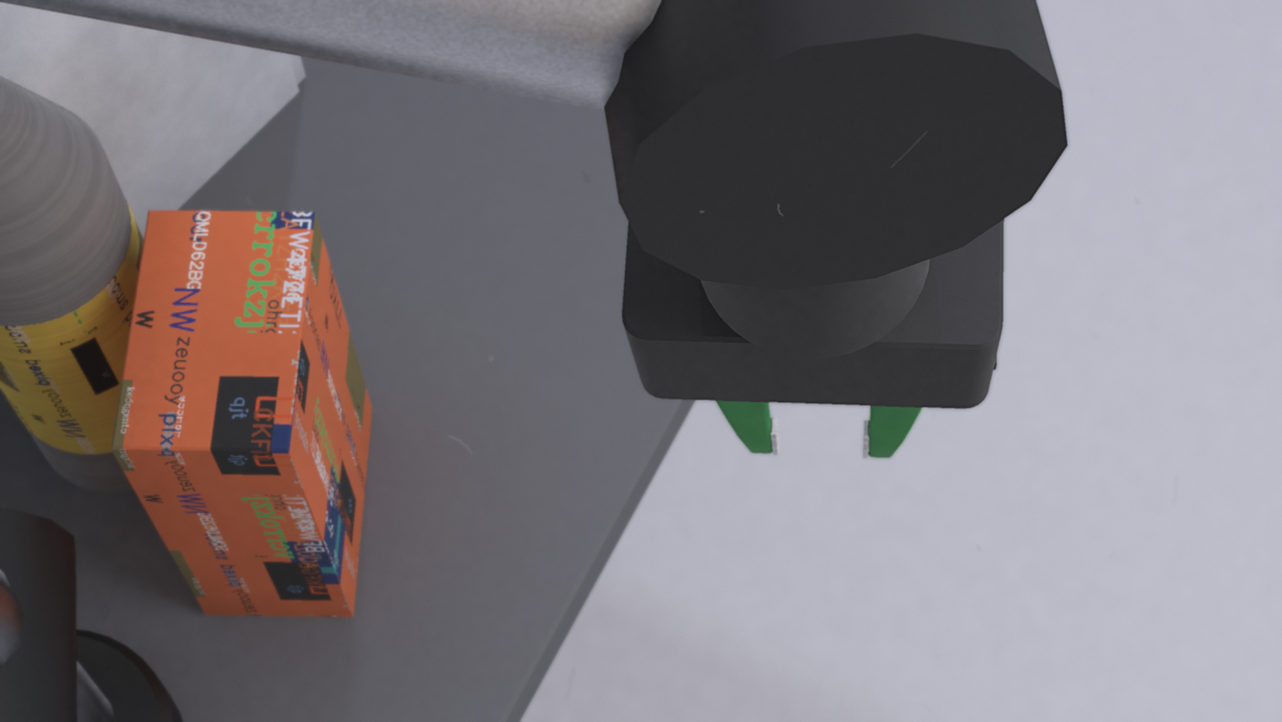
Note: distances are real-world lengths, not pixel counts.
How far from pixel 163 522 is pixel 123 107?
19.9 centimetres

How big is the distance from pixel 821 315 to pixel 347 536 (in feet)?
1.39

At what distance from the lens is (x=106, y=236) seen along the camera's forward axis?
0.73m

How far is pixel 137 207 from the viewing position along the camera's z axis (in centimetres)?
90.6

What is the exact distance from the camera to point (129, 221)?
753 mm

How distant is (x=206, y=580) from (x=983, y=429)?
93.2 cm

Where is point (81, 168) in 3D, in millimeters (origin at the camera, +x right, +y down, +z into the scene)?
(-196, -68, 709)

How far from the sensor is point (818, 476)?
5.264 ft

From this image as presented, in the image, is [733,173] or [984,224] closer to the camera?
[733,173]

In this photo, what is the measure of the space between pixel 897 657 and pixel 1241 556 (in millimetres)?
283

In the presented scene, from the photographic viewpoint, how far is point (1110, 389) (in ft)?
5.37

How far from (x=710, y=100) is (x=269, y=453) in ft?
1.37

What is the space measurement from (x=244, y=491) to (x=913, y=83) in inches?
18.16

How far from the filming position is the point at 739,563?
157.1 centimetres

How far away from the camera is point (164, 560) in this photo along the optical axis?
854 millimetres

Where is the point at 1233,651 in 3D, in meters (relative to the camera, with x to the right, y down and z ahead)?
(0.450, 0.221, 1.533)

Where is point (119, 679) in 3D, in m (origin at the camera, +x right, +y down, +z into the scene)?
(-0.205, 0.125, 0.793)

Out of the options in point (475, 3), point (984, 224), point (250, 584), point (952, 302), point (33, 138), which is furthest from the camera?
point (250, 584)

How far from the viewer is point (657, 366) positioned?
0.49 m

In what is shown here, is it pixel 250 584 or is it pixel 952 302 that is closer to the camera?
pixel 952 302

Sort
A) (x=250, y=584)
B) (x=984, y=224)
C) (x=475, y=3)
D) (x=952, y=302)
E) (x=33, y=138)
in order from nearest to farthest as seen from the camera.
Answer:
1. (x=475, y=3)
2. (x=984, y=224)
3. (x=952, y=302)
4. (x=33, y=138)
5. (x=250, y=584)

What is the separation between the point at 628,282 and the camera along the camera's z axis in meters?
0.48
